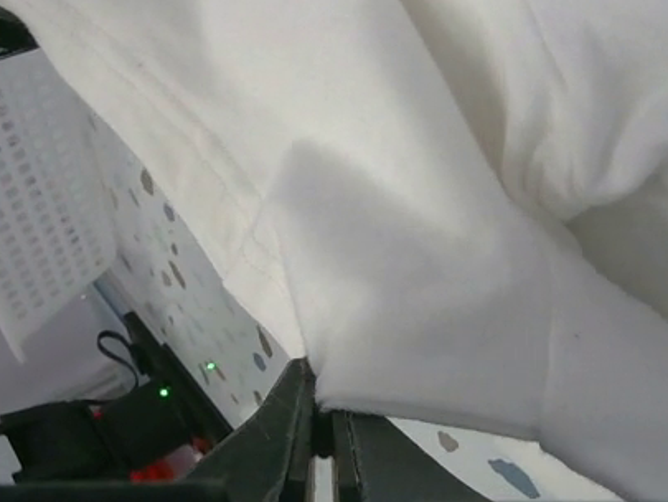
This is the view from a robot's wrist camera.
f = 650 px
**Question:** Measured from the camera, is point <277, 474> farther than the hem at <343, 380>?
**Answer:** no

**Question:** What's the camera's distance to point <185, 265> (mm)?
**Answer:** 391 mm

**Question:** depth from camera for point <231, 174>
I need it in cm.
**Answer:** 17.4 cm

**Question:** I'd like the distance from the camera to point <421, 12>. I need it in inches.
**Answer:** 5.5 in

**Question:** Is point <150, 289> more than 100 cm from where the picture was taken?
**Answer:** no

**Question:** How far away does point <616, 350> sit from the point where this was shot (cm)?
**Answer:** 11.9 cm

